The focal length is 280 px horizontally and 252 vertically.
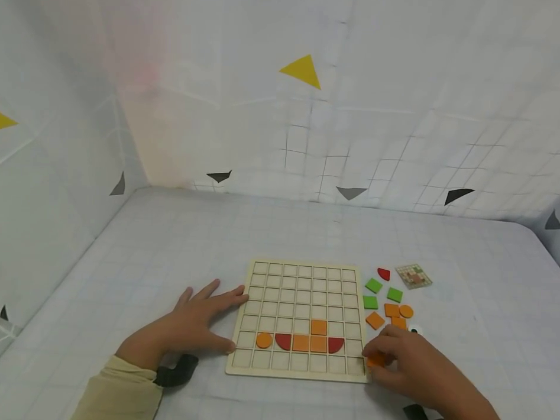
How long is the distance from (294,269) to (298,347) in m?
0.159

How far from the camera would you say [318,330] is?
0.466m

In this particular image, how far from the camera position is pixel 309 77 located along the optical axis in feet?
1.562

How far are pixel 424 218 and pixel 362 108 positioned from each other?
1.215 feet

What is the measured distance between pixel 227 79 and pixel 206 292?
1.333 ft

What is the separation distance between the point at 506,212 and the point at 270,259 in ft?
2.112

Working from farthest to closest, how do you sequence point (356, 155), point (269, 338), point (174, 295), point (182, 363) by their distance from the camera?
point (356, 155), point (174, 295), point (269, 338), point (182, 363)

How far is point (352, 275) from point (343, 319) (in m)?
0.102

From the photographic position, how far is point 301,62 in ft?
1.502

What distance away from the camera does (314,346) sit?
1.465 feet

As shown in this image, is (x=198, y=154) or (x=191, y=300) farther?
(x=198, y=154)

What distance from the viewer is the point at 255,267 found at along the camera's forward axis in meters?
0.558

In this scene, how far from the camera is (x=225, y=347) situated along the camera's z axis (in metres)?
0.427

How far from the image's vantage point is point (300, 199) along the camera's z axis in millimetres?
713

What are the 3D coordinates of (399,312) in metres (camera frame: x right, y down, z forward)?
(0.217, 0.207, 0.493)

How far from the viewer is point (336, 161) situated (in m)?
0.607

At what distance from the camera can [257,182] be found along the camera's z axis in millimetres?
695

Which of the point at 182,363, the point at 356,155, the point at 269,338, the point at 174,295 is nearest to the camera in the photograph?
the point at 182,363

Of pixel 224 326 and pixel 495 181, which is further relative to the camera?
pixel 495 181

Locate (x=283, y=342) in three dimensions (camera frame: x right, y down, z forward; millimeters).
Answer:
(5, 235, 451)

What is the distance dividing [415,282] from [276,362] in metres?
0.313

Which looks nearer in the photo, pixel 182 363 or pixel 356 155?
pixel 182 363

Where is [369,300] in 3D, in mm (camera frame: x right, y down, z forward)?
(166, 187, 511)
